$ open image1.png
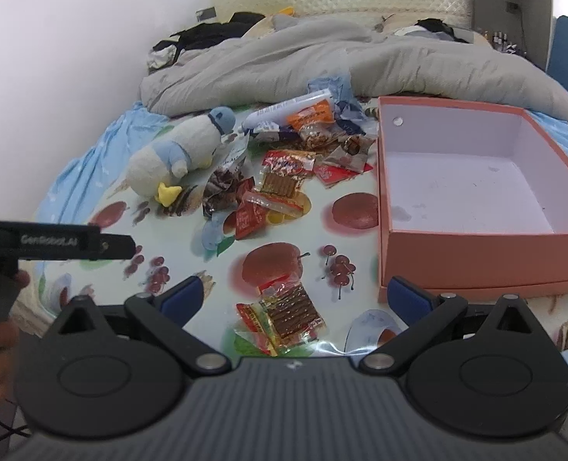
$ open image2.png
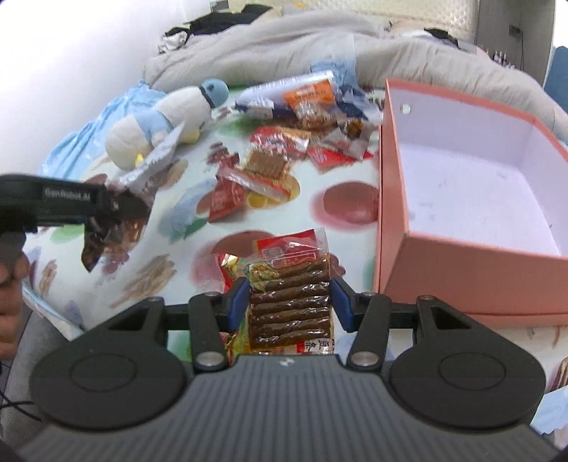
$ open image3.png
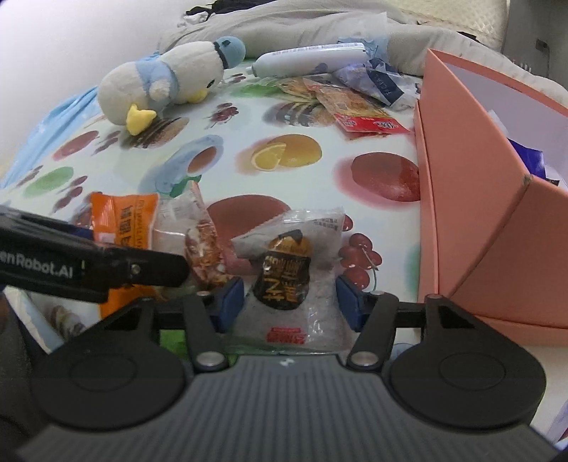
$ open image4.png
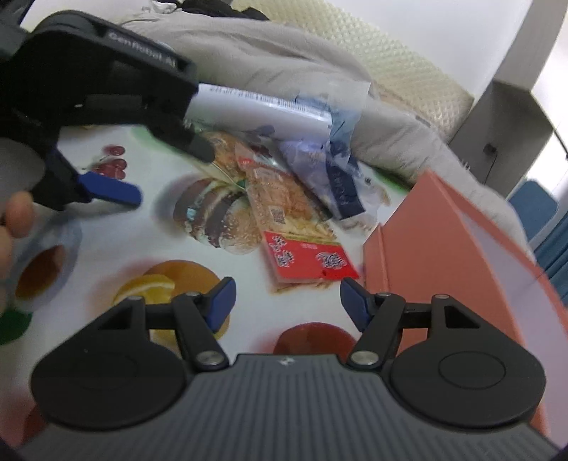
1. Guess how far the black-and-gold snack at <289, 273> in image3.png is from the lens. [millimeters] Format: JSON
{"value_mm": 128}
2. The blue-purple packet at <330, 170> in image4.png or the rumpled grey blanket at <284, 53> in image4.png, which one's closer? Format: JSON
{"value": "blue-purple packet"}
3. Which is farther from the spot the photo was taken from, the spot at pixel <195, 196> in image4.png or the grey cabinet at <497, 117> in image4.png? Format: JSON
{"value": "grey cabinet at <497, 117> in image4.png"}
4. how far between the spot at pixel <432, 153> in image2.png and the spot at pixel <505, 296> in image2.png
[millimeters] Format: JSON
{"value_mm": 318}
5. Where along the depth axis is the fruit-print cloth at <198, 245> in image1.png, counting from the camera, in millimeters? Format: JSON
{"value_mm": 438}
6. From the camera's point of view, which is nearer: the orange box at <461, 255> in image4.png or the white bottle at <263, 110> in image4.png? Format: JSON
{"value": "orange box"}
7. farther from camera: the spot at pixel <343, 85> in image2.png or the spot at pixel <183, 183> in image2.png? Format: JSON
{"value": "spot at pixel <343, 85> in image2.png"}
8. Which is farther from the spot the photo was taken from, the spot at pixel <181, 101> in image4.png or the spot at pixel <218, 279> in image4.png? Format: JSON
{"value": "spot at pixel <218, 279> in image4.png"}
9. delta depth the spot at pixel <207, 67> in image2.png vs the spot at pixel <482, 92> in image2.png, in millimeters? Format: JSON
{"value_mm": 141}
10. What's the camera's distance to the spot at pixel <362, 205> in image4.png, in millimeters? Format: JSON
{"value_mm": 308}
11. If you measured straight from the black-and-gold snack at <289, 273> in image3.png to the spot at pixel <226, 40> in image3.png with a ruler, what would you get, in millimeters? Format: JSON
{"value_mm": 425}
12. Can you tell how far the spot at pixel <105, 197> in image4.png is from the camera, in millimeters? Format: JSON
{"value_mm": 163}
